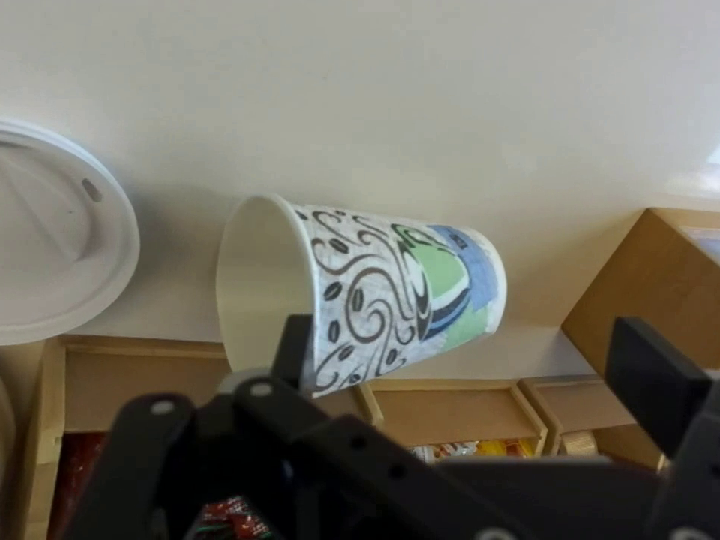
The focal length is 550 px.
What's the grasp width for the cup, in centimetres? Answer: 7.1 cm
how big is the cup lengthwise
(in centimetres) Answer: 13.2 cm
